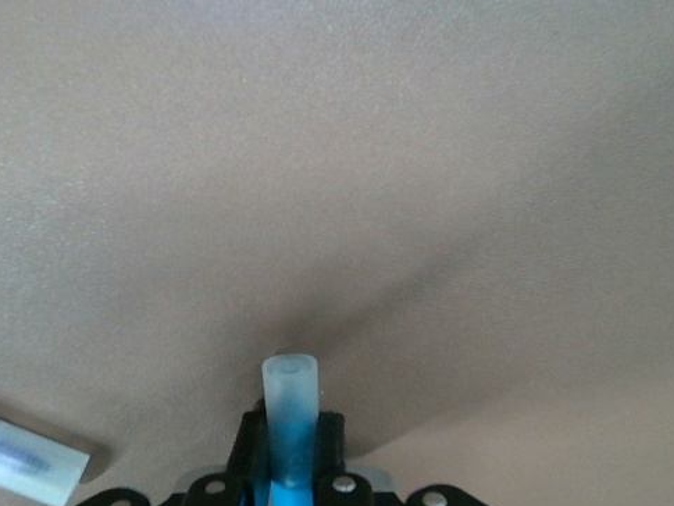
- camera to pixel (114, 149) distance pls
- about 135 mm
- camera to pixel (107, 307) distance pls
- about 146 mm
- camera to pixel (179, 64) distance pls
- about 130 mm
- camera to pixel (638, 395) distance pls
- about 164 mm
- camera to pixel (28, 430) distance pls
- about 156 mm
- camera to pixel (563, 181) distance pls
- about 144 mm
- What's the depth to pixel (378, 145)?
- about 139 mm
